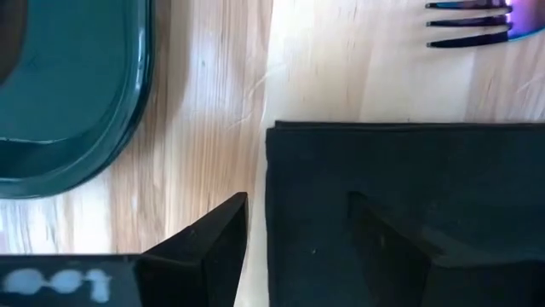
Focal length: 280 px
<question>Is the black napkin at (x=447, y=179) beyond where the jaws end up after a 2in advance along their pointing direction? Format: JSON</question>
<answer>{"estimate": false}</answer>
<question>From the jaws, how far left or right is the fork at (x=523, y=18), in inches? Round it. Format: JSON Positive means right.</question>
<answer>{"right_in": 4}</answer>
<question>how far should the hand go to the side and up or down to be in front of the black napkin at (x=447, y=179)
[inches] Round it. Format: JSON Positive means right and up.</question>
<answer>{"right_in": 3, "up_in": 0}</answer>
<question>How far should the end effector advance along its axis to be level with the fork at (x=523, y=18), in inches? Round it. Format: JSON</question>
<answer>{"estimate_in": 1}</answer>
